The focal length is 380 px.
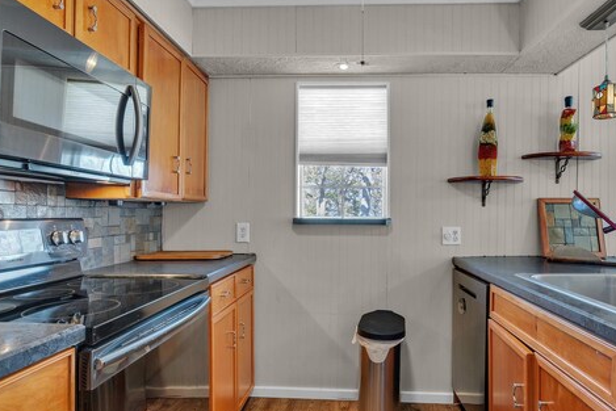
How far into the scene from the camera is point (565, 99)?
223 centimetres

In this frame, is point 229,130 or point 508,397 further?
point 229,130

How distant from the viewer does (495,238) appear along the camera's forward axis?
2.34 meters

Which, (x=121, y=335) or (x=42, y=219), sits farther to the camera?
(x=42, y=219)

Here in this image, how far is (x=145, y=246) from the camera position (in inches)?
95.3

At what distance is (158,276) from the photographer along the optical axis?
1.69 metres

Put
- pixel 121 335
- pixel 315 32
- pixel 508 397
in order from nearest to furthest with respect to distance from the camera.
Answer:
pixel 121 335 → pixel 508 397 → pixel 315 32

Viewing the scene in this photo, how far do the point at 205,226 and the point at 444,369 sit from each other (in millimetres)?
1817

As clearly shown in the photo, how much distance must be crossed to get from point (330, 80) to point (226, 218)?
3.72ft

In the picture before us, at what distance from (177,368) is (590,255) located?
2.25 meters

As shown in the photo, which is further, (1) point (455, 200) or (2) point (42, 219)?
(1) point (455, 200)

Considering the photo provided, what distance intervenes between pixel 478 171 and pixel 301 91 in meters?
1.27

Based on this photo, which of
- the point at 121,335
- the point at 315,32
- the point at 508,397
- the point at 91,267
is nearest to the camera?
the point at 121,335

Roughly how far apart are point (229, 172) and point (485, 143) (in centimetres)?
165

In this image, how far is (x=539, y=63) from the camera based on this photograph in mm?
2200

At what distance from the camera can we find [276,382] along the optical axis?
8.10ft

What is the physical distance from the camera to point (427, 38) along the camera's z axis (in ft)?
7.13

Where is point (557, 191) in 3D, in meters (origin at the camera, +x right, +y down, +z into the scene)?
(1.59, -0.09, 2.31)

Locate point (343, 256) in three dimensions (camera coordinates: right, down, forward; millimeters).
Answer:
(236, 337, 2452)

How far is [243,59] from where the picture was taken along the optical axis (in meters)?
2.36

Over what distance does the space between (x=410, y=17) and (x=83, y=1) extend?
160 cm

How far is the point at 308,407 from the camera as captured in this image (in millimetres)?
2313

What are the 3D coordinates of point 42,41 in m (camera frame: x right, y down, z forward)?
(-0.77, -0.47, 1.20)
